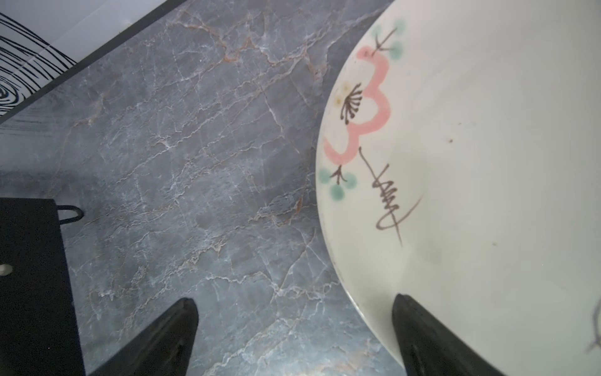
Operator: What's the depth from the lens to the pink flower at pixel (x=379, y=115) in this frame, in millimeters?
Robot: Roughly 110 millimeters
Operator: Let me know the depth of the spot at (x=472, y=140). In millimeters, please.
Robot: Roughly 99 millimeters
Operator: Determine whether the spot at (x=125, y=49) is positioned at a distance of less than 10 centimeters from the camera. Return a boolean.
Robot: False
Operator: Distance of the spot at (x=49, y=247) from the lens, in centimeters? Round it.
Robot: Roughly 18 centimeters
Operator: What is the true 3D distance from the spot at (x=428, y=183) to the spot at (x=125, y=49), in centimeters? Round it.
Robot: Roughly 29 centimeters
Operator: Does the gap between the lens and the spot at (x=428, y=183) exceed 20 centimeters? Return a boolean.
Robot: False
